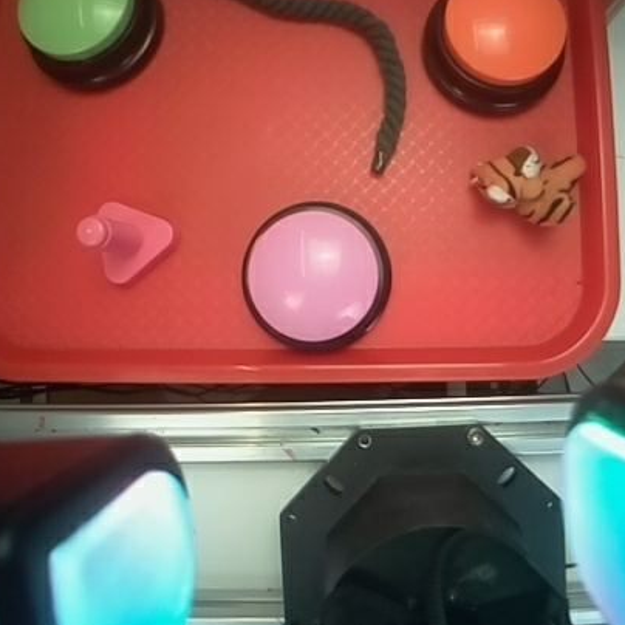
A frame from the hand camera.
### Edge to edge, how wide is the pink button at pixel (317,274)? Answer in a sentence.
Width-wise, the pink button at pixel (317,274) comes in at 7.8 cm.

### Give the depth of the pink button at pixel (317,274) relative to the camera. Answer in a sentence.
The pink button at pixel (317,274) has a depth from the camera of 26.7 cm.

